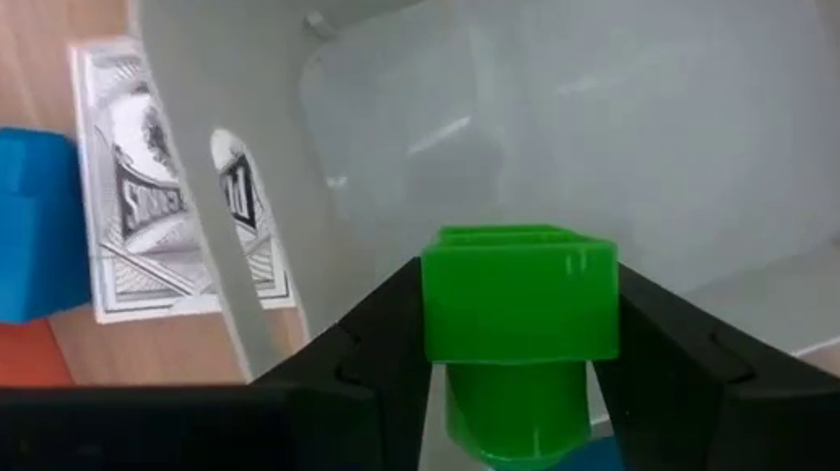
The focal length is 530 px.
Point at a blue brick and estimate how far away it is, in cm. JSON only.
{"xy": [0, 223], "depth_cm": 15.3}
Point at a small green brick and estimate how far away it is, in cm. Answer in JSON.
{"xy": [520, 294], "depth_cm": 8.5}
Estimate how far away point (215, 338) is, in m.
0.183
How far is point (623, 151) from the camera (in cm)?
17.8
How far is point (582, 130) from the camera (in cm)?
17.8
